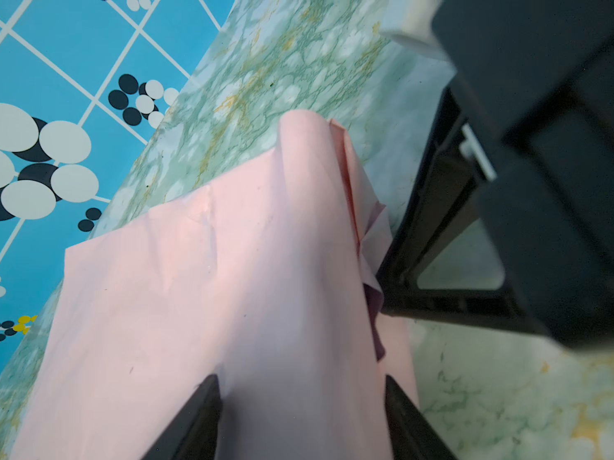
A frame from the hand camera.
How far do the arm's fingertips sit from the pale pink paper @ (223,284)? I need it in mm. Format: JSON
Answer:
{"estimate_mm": 45}
